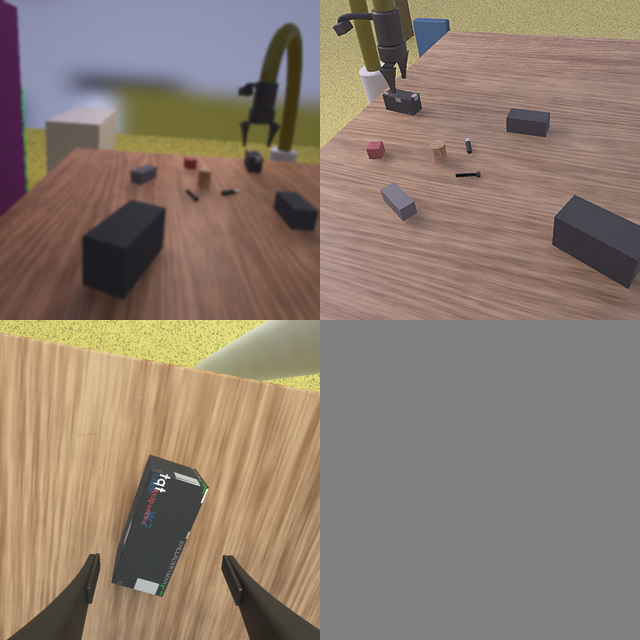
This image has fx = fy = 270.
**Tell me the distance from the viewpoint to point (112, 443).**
Around 20.2 centimeters.

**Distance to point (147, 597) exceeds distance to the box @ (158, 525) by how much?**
7.1 centimeters.

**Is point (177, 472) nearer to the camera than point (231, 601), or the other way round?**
Point (177, 472).

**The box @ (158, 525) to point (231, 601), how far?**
roughly 13.1 centimeters

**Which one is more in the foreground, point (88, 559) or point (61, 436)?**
point (88, 559)

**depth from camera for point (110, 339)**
Roughly 87.1 centimeters.

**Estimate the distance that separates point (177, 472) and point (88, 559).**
7.9 centimeters or so.

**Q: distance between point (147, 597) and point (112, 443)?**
Straight line: 14.4 centimeters.

